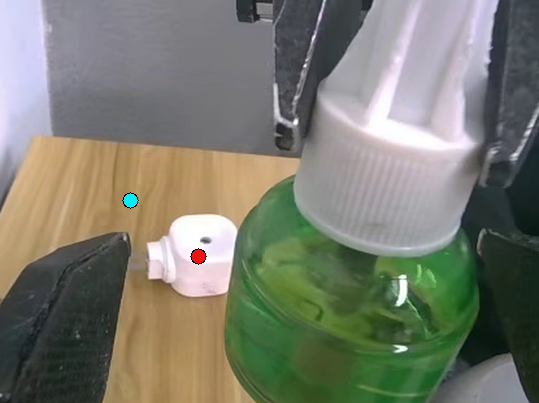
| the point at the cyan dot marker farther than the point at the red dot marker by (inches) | 3.6 |
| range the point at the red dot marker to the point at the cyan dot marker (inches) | 5.0 |
